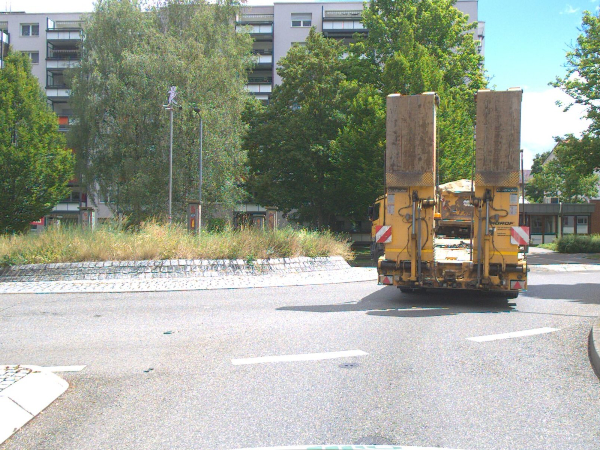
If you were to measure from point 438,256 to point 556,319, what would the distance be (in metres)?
2.42

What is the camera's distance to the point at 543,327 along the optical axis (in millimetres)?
7990

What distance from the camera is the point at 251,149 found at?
37.5 m

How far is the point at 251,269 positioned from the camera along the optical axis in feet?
48.9

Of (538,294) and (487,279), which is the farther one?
(538,294)

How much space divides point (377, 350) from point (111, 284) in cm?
808

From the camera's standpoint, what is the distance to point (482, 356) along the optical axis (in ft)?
20.9

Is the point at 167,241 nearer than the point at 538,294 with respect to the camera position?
No

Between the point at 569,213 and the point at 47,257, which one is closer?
the point at 47,257

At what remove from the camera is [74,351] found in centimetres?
693

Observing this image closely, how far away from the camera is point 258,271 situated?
1499 cm

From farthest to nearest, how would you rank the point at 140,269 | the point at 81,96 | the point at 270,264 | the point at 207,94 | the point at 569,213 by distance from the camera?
the point at 569,213 → the point at 81,96 → the point at 207,94 → the point at 270,264 → the point at 140,269

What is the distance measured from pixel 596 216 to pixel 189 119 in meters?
32.1

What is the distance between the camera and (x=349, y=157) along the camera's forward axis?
3189 cm

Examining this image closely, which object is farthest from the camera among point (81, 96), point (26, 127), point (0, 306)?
point (81, 96)

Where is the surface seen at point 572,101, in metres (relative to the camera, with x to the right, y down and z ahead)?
(17.28, -7.44, 37.73)

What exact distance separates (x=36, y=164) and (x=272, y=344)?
27309 millimetres

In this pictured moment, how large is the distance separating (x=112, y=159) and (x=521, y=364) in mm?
37749

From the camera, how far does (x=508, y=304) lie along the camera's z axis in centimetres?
1015

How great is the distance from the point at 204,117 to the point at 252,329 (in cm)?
3060

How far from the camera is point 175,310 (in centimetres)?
993

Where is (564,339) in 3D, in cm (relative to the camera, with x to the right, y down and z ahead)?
(321, 133, 725)

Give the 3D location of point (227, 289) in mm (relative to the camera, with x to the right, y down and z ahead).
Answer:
(-1460, 1241, 12299)
